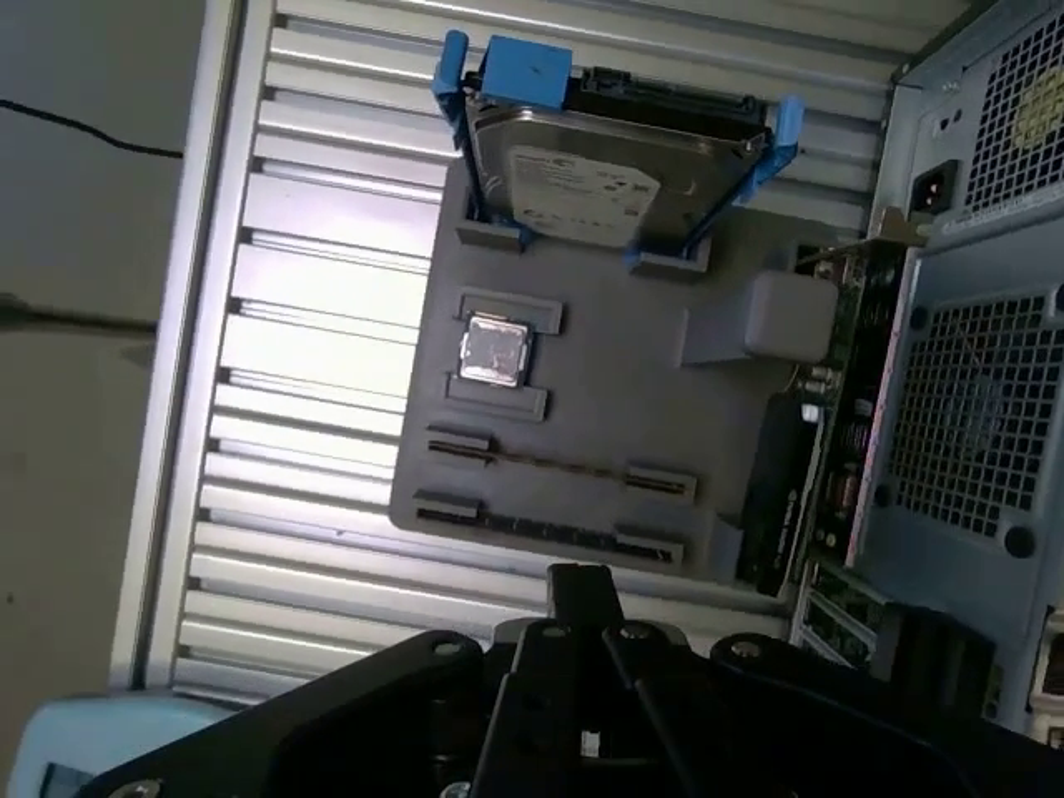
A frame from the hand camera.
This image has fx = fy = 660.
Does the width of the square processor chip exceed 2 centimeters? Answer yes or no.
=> yes
